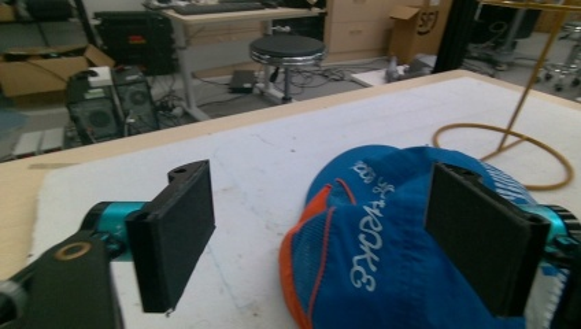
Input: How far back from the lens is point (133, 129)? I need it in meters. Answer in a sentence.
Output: Its depth is about 1.443 m.
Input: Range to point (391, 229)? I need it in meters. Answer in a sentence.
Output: The camera is 0.176 m from point (391, 229).
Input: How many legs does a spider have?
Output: Eight
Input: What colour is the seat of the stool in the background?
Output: The stool's seat is black.
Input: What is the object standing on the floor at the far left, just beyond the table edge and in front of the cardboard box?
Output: A black computer tower or speaker-like box
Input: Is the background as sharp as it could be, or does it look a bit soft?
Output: The background looks a bit soft and slightly blurry.
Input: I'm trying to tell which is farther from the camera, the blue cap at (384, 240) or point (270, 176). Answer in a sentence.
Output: Point (270, 176) is farther.
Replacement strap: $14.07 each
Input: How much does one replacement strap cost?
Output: $14.07
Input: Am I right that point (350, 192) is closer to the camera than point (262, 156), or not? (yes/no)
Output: Yes.
